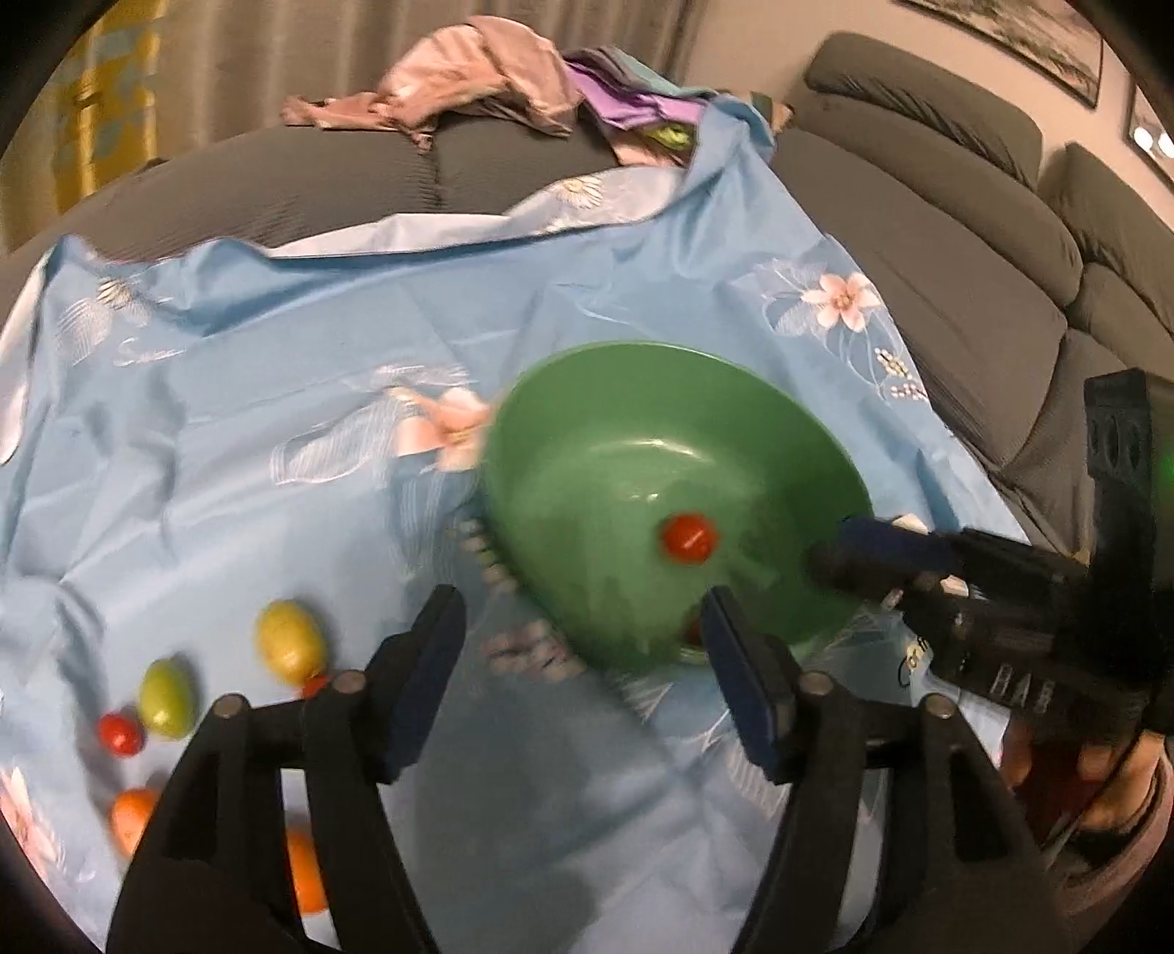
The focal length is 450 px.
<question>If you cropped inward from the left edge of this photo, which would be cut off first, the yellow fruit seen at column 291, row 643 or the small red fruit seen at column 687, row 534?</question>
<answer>the yellow fruit</answer>
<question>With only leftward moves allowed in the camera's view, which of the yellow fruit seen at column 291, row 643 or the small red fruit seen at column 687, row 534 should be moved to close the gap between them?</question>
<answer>the small red fruit</answer>
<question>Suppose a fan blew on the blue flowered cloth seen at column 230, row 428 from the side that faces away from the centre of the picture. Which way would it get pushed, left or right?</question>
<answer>right</answer>
